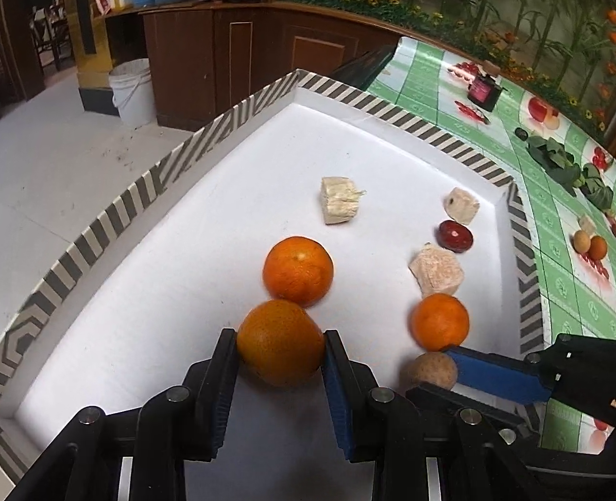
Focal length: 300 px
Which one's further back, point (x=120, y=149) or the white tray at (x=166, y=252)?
point (x=120, y=149)

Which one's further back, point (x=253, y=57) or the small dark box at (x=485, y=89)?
point (x=253, y=57)

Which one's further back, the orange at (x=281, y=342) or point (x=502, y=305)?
point (x=502, y=305)

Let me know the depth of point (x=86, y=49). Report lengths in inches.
approx. 47.0 inches

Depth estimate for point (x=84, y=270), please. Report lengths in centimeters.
approx. 10.6 centimeters

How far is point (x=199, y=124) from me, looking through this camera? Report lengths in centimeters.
approx. 144.6 centimeters

